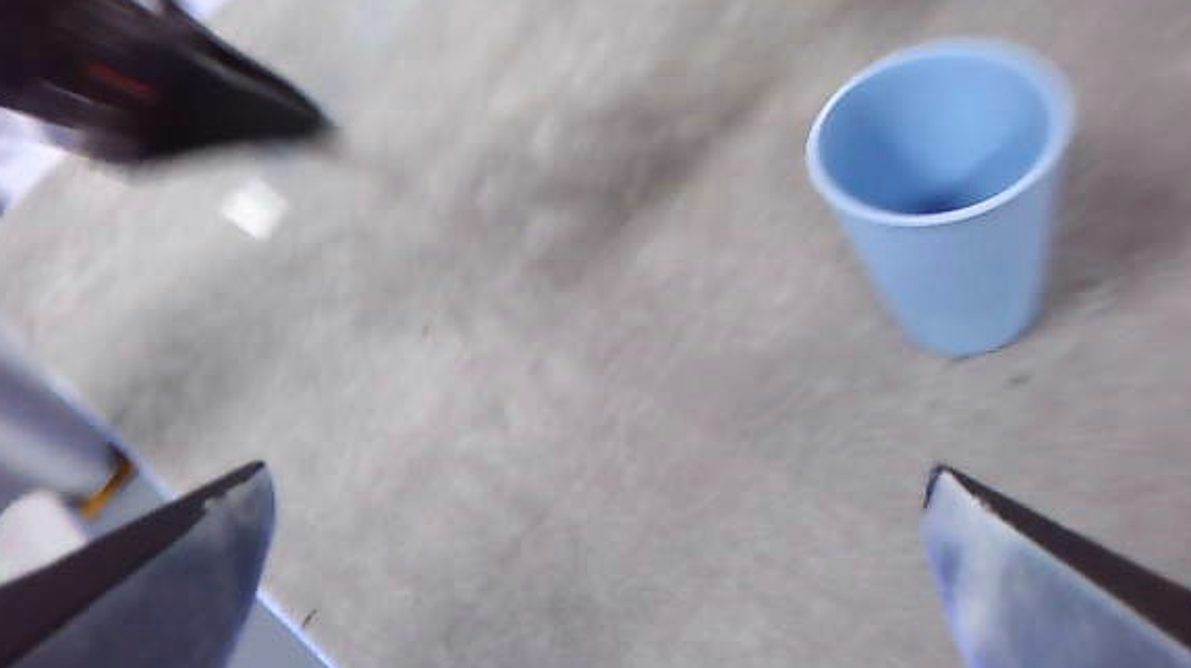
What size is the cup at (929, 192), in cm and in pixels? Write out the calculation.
Real size: about 11.6 cm
Edges: (905, 331), (957, 41)
Size in pixels = sqrt((957 - 905)^2 + (331 - 41)^2) = 295 px
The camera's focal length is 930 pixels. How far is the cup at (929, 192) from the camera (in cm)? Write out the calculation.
Depth = focal length * real size / size in pixels = 930 * 11.6 / 295 = 36.6 cm
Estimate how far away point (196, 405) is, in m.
0.55
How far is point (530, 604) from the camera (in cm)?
39.7
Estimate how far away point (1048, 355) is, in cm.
37.1
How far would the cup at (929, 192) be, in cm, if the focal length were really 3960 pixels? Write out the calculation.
Depth = focal length * real size / size in pixels = 3960 * 11.6 / 295 = 155.7 cm
